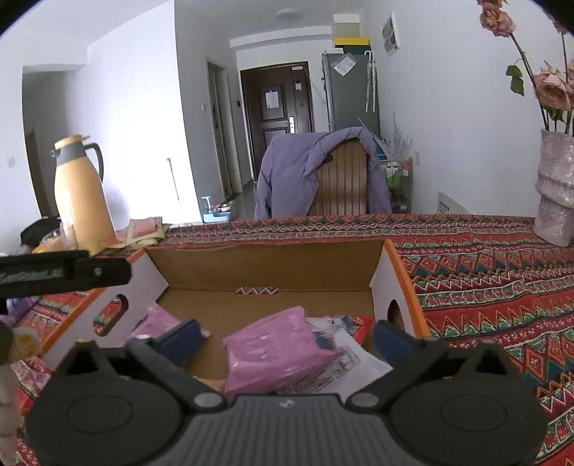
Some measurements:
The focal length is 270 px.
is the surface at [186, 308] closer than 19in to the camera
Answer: yes
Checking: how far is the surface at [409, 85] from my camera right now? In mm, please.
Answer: 1440
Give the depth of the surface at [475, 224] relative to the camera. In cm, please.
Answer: 47.3
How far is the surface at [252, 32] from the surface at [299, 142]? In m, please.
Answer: 3.726
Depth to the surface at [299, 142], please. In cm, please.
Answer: 106.0
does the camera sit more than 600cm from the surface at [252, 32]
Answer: no
